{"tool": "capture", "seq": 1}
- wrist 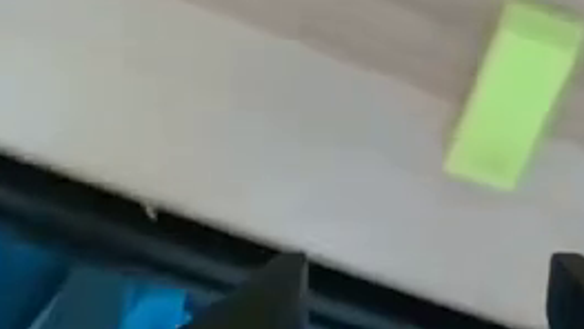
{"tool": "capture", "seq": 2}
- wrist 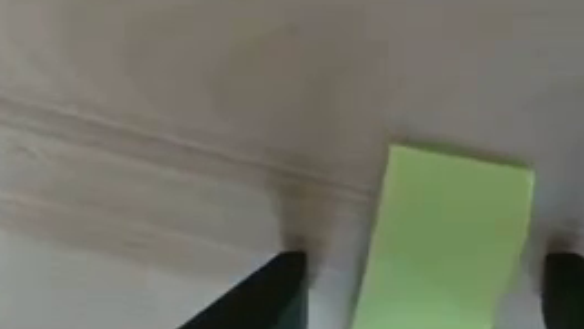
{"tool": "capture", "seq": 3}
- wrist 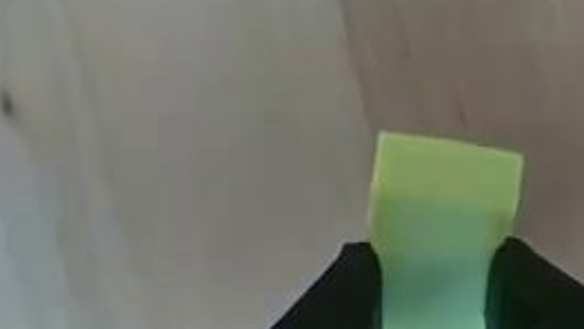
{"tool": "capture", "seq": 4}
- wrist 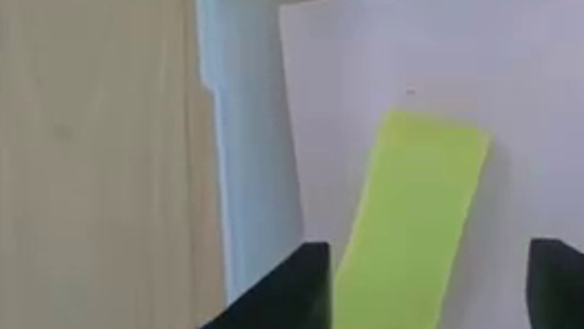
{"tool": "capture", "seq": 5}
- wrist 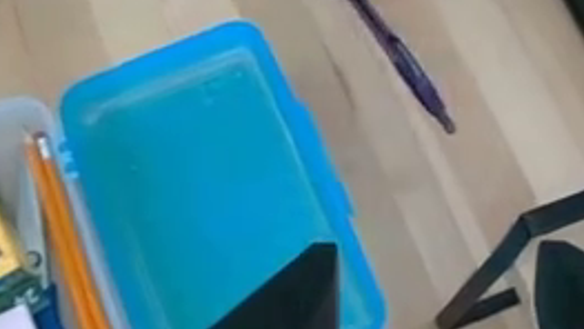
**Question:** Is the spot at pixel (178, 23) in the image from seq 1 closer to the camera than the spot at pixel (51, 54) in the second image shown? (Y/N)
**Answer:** N

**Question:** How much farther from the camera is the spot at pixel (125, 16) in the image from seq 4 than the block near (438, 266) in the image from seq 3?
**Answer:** 7.7 centimeters

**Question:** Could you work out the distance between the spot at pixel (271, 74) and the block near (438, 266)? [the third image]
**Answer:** about 4.7 centimeters

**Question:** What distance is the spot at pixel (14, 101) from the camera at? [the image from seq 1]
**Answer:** about 21.9 centimeters

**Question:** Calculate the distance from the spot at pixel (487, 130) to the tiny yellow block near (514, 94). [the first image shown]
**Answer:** about 1.2 centimeters

